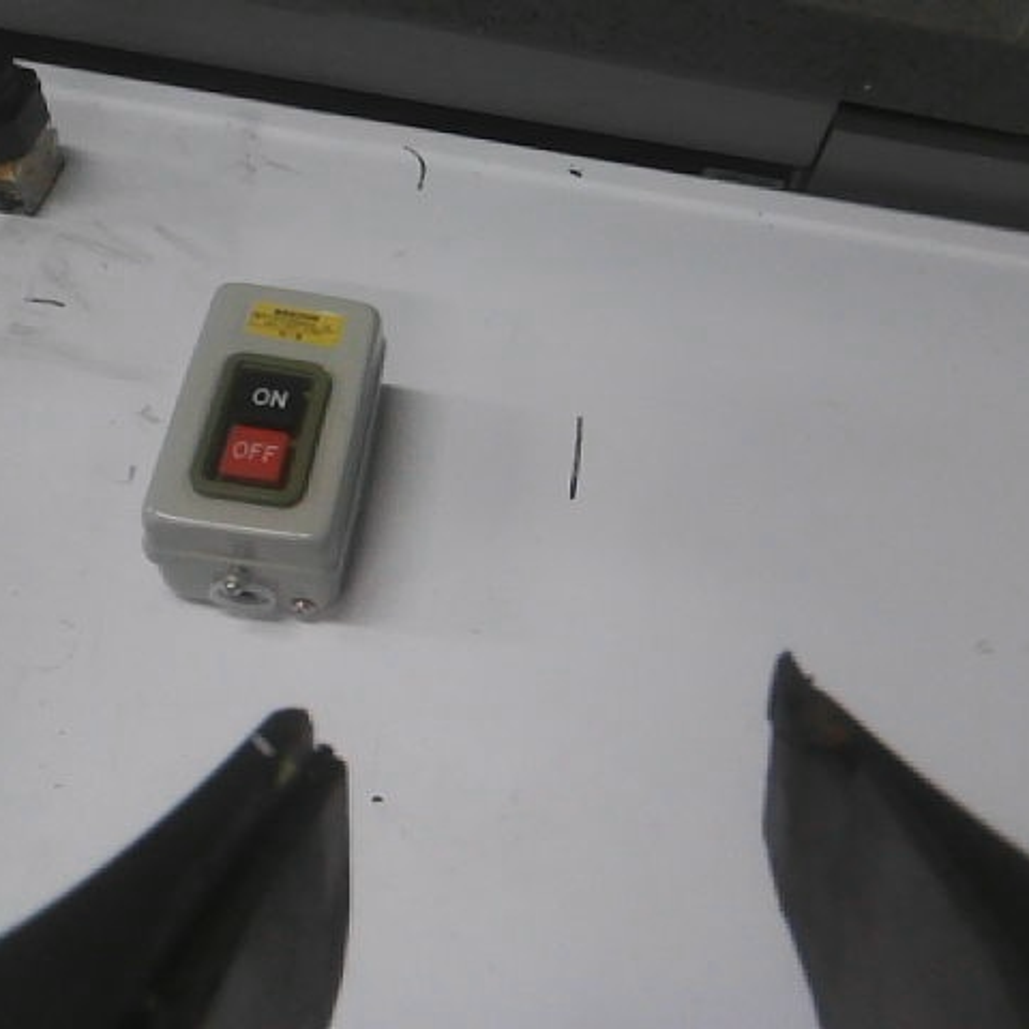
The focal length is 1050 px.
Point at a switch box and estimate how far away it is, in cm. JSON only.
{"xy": [258, 483], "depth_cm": 30.8}
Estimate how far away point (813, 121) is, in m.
0.467
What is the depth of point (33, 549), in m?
0.345
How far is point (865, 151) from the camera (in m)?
0.475
